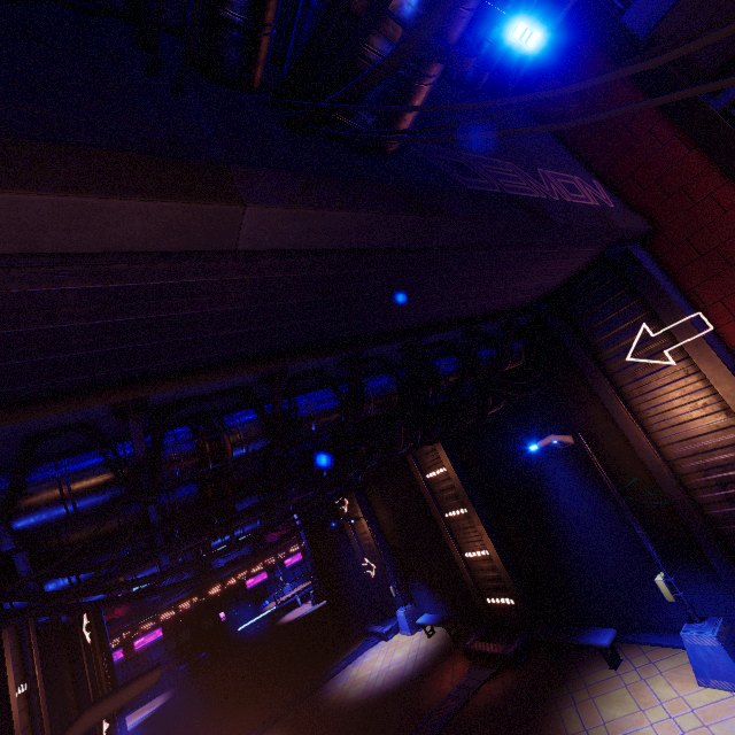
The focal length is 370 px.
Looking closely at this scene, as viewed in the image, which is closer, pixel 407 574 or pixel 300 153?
pixel 300 153

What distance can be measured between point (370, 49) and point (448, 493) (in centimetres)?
1438

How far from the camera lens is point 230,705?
19.7m

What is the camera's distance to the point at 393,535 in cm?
1997

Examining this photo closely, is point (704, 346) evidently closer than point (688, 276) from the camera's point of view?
Yes

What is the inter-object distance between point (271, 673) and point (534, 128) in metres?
28.0

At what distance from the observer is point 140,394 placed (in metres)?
4.71

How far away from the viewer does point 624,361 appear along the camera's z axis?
902 centimetres

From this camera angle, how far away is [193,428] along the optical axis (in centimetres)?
584

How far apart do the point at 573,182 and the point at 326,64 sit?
645 centimetres

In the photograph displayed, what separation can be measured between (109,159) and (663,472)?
37.2ft

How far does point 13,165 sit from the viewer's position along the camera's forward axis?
227cm

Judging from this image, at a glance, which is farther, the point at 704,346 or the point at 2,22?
the point at 704,346

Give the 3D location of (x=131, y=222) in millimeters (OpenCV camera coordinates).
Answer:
(-1717, -1057, 2674)

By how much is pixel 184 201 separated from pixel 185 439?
13.3 feet

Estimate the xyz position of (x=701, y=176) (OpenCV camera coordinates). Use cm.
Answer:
(710, -407, 782)

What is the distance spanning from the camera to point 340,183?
147 inches

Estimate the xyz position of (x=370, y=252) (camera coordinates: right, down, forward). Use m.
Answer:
(0.03, -1.39, 4.42)

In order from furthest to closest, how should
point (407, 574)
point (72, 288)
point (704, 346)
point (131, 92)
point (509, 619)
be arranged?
point (407, 574) → point (509, 619) → point (704, 346) → point (131, 92) → point (72, 288)

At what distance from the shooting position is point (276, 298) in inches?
174

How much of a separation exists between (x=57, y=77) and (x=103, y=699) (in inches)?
230

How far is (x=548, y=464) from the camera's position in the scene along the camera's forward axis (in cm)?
1181

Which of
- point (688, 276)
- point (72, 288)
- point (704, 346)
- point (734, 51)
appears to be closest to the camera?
point (72, 288)
